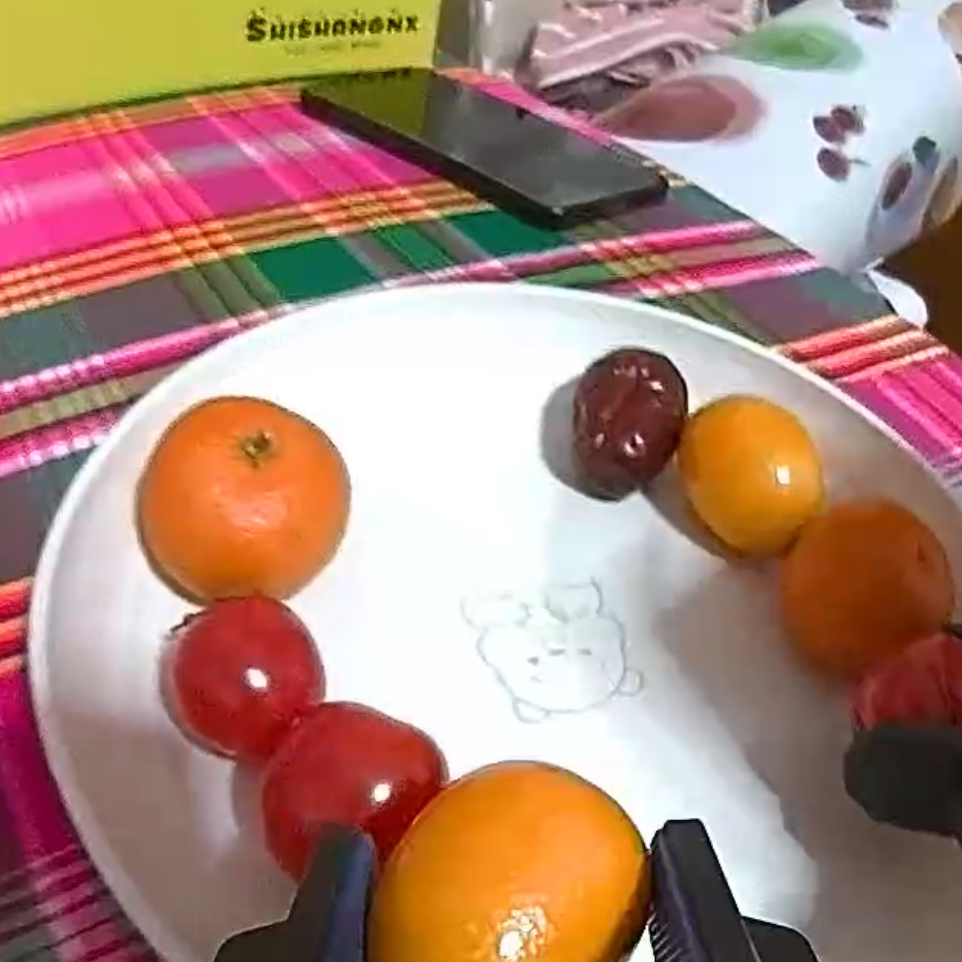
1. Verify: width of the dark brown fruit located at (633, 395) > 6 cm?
No.
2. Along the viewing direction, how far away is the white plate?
Around 18.7 cm.
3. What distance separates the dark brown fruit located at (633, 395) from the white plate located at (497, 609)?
Around 6.1 cm.
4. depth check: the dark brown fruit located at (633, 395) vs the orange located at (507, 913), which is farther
The dark brown fruit.
